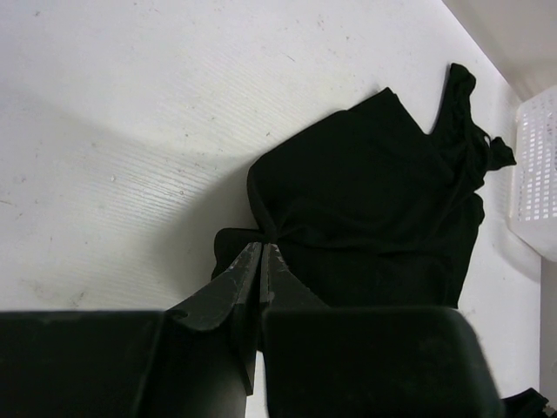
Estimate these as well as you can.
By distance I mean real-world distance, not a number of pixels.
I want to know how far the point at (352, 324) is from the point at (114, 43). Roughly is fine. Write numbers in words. twenty-seven centimetres
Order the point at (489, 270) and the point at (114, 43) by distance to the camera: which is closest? the point at (114, 43)
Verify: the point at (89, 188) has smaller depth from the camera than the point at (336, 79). yes
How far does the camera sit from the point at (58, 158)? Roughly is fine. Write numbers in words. twenty-one centimetres
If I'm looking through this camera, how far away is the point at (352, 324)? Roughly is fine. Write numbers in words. three centimetres
